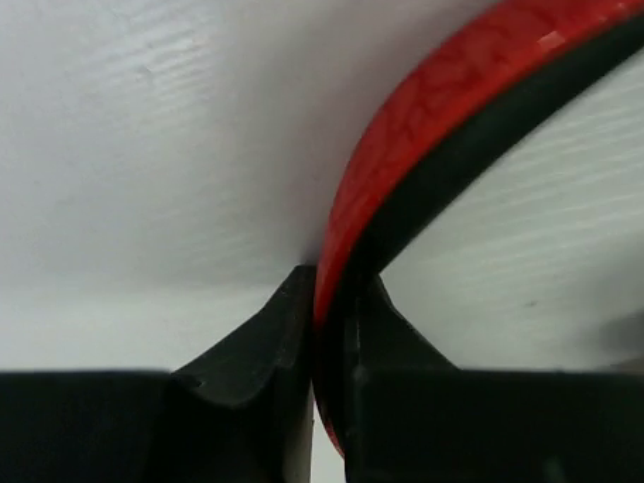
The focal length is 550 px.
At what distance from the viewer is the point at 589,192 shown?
0.140 metres

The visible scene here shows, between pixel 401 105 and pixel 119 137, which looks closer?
pixel 401 105

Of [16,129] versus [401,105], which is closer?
[401,105]

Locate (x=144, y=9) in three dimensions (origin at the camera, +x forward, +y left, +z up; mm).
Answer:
(108, 35, 46)

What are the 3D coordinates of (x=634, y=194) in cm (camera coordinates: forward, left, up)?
(14.0, -8.3, 1.2)

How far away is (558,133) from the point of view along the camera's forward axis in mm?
127

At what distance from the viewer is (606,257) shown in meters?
0.156

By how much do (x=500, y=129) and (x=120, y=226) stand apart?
0.101 m

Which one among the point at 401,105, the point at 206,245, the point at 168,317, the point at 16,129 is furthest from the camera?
the point at 168,317

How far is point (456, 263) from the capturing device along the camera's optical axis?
157 mm

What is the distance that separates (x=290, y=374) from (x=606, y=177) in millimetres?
100

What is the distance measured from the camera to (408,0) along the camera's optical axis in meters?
0.107

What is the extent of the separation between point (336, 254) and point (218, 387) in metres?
0.038

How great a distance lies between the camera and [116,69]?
0.117 m

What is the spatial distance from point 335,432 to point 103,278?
3.23 inches

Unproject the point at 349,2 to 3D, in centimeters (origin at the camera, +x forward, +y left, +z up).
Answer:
(10.7, -0.5, 4.8)

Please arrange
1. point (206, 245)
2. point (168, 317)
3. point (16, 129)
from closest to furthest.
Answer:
1. point (16, 129)
2. point (206, 245)
3. point (168, 317)

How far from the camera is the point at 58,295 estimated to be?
6.51 inches

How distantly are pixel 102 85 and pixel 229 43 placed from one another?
0.098 feet

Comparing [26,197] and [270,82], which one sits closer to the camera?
[270,82]

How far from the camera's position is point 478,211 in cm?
14.4

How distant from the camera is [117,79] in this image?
0.119 meters
